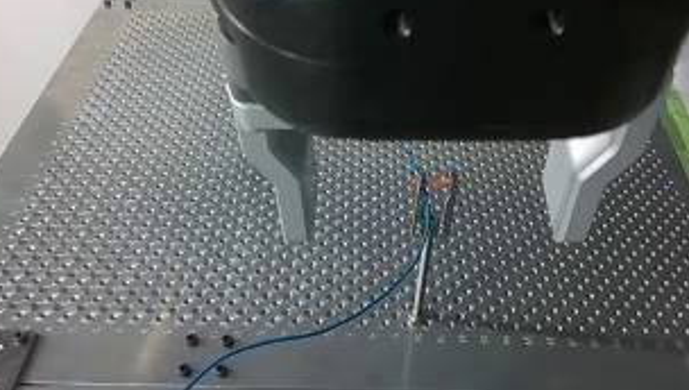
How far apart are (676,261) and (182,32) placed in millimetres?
732

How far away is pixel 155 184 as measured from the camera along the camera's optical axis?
0.761 meters

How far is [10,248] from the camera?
26.85 inches

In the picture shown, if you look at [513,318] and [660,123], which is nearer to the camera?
[513,318]

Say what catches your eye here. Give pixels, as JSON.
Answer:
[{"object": "small clip", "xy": [436, 180]}, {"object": "thin blue cable", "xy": [350, 318]}]

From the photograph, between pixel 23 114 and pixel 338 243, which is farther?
pixel 23 114

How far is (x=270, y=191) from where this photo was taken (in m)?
0.758

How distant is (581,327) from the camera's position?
625 mm

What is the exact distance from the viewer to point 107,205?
2.407 ft

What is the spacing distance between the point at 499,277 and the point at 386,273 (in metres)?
0.111

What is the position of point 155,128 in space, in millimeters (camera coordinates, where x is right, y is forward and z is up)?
(-226, 839, 80)

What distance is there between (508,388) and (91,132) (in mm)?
557

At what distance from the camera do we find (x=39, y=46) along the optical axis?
169.3cm

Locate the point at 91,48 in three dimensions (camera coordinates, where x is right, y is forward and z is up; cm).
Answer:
(-34.9, 97.8, 20.3)

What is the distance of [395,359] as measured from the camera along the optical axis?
0.593 m

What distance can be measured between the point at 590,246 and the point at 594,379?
0.551ft

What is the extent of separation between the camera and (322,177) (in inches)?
30.67

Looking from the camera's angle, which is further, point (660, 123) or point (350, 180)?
point (660, 123)
